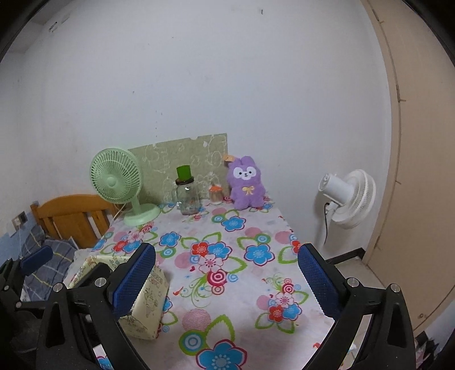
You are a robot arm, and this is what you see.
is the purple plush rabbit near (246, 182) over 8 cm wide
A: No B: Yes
B
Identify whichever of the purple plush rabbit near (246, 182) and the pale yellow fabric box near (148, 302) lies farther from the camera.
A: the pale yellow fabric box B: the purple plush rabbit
B
